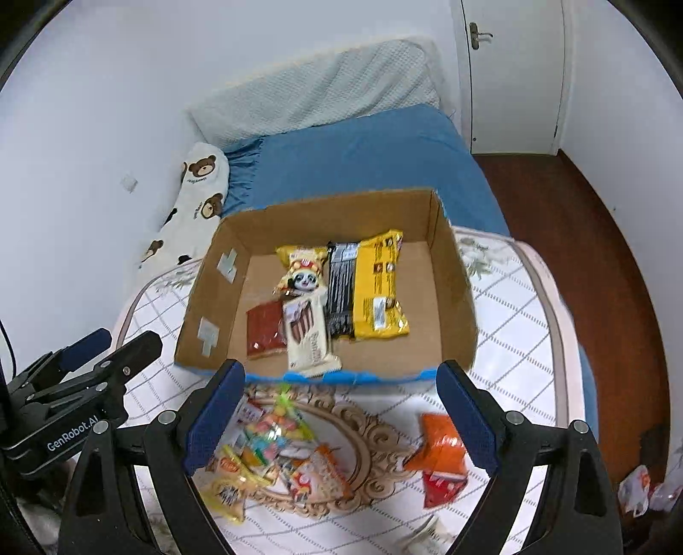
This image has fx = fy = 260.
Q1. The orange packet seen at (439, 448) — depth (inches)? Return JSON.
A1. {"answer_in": 9.8}

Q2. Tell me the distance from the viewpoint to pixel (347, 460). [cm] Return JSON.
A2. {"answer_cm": 29.2}

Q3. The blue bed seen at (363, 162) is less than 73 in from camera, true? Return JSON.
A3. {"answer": true}

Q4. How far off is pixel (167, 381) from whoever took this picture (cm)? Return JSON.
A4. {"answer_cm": 37.8}

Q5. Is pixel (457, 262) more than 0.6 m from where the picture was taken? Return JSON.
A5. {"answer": false}

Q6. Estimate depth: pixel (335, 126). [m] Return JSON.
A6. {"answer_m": 1.301}

